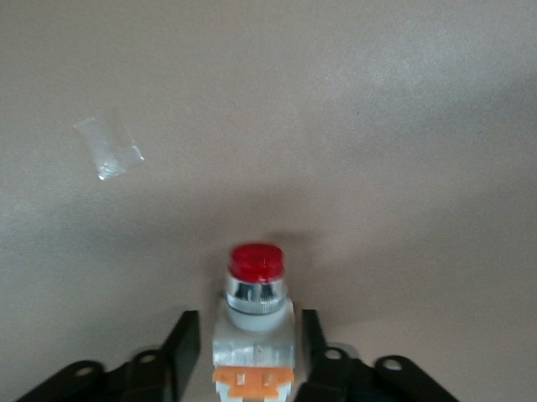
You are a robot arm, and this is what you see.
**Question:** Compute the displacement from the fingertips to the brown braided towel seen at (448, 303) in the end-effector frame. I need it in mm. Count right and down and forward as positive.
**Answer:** Not in the image.

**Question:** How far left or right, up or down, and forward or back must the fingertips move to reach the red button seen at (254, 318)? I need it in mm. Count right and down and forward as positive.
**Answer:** (+3, -15, -23)

